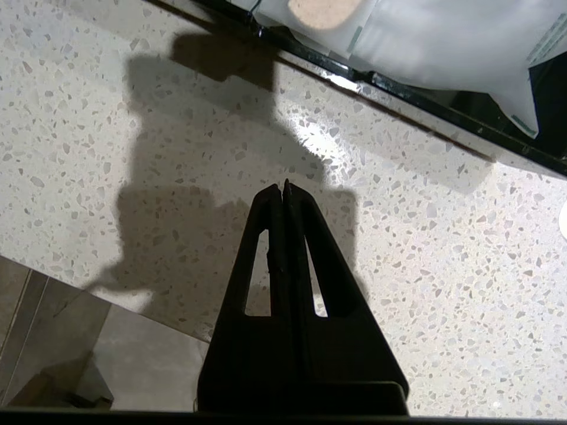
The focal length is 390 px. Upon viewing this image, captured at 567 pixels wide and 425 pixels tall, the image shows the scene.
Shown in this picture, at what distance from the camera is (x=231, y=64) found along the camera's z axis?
17.7cm

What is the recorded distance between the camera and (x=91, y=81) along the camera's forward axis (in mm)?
174

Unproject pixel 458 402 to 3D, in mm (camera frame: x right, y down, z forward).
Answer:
(97, 106, 219)

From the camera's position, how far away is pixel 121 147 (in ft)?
0.59

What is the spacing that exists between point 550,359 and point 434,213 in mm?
107

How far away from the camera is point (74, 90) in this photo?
174mm

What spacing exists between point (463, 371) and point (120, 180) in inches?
8.21

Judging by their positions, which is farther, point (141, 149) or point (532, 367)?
point (532, 367)

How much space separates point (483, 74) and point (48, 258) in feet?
0.68

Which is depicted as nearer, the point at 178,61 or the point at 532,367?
the point at 178,61

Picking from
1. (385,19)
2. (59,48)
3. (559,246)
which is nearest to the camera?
(385,19)

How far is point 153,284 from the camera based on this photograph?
19.5 centimetres

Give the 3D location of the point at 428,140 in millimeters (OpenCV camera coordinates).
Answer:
(69, -34, 191)

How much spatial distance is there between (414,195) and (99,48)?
0.17 metres

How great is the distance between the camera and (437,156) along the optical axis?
0.631ft

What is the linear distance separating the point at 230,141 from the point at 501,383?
197 mm

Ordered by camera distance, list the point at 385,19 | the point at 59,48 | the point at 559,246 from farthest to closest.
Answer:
the point at 559,246 → the point at 59,48 → the point at 385,19

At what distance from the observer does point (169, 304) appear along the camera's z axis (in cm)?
19.8

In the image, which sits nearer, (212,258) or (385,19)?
(385,19)

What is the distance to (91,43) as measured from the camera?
6.72 inches

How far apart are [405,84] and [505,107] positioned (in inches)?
1.32

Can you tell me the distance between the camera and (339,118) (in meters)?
0.19

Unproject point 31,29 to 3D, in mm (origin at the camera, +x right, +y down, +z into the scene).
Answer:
(-116, -85, 167)
